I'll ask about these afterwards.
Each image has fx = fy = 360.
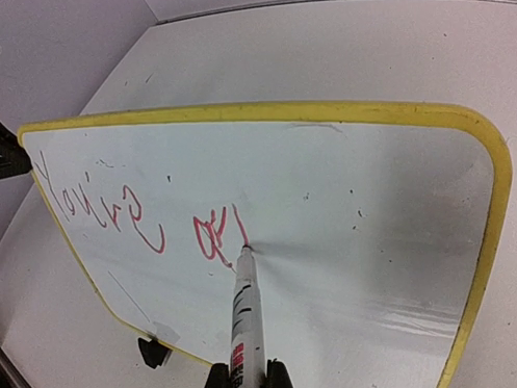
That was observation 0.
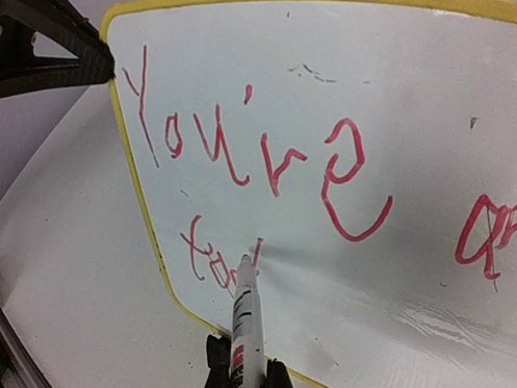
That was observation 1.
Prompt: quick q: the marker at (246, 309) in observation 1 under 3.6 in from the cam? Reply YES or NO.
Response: NO

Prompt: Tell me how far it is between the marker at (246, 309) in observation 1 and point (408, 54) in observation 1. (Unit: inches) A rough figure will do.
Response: about 4 in

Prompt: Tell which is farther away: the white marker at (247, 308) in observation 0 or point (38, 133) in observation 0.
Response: point (38, 133) in observation 0

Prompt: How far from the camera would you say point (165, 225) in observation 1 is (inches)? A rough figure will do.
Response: about 8 in

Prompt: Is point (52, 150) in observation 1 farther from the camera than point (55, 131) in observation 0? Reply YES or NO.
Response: YES

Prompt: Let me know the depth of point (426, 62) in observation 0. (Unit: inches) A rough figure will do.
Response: about 15 in

